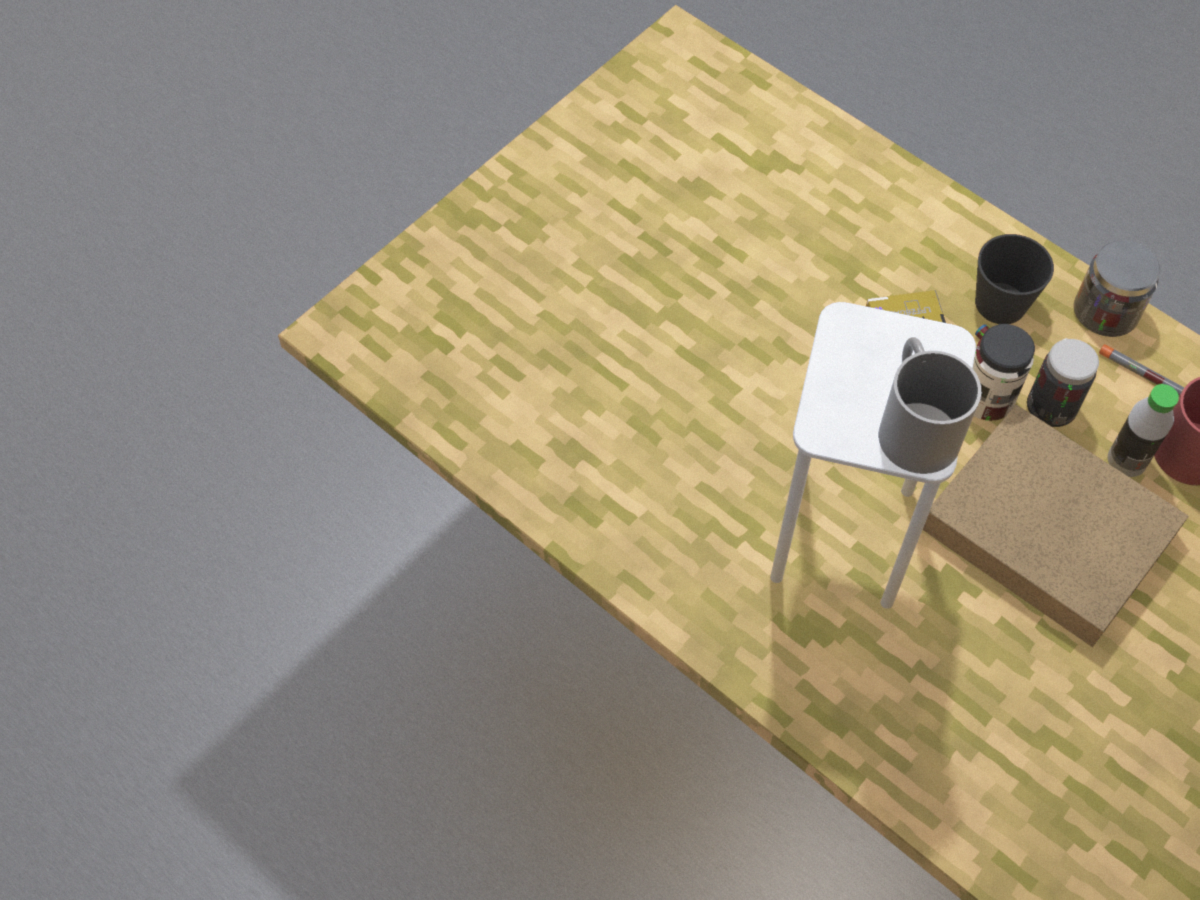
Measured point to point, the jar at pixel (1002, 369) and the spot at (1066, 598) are 0.3 m apart.
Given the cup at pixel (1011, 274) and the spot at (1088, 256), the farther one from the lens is the spot at (1088, 256).
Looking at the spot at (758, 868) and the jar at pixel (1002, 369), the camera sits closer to the jar at pixel (1002, 369).
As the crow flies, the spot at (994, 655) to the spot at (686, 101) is 0.9 m.
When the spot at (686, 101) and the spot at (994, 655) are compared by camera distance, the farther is the spot at (686, 101).
